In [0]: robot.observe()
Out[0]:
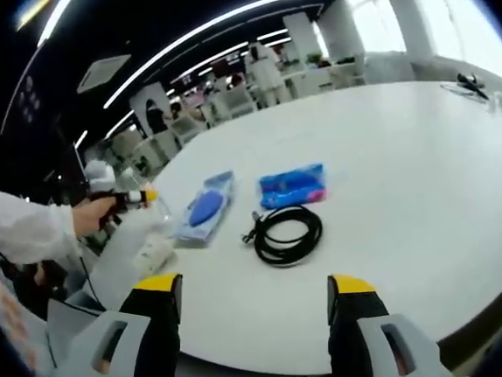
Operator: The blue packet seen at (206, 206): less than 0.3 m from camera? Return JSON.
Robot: {"answer": false}
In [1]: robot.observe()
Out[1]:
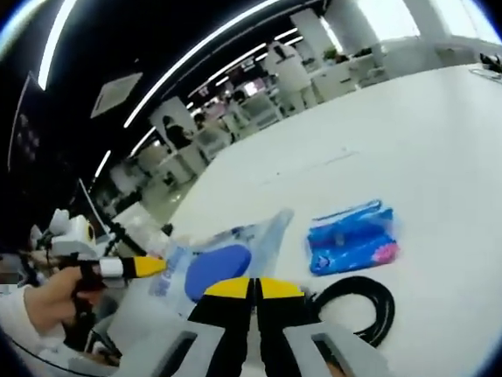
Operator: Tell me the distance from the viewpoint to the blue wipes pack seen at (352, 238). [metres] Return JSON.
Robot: {"answer_m": 0.23}
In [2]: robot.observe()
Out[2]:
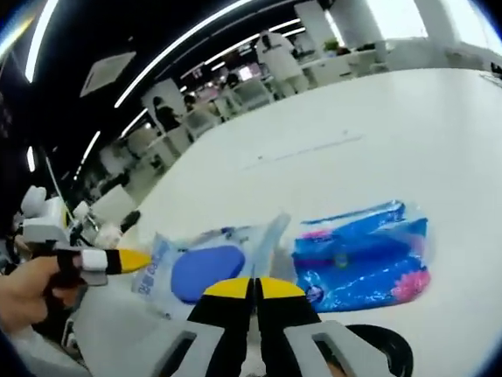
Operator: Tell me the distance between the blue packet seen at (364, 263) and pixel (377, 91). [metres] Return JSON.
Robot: {"answer_m": 0.60}
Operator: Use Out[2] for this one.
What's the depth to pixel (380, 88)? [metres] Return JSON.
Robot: {"answer_m": 0.46}
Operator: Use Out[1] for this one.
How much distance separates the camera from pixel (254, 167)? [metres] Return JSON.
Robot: {"answer_m": 0.68}
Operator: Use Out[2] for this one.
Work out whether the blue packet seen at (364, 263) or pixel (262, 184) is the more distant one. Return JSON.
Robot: {"answer": "pixel (262, 184)"}
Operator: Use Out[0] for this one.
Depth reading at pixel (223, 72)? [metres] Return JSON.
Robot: {"answer_m": 2.89}
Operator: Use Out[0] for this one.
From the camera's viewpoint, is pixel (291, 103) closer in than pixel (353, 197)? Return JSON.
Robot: {"answer": false}
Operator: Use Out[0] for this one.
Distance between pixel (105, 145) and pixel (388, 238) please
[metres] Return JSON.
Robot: {"answer_m": 5.89}
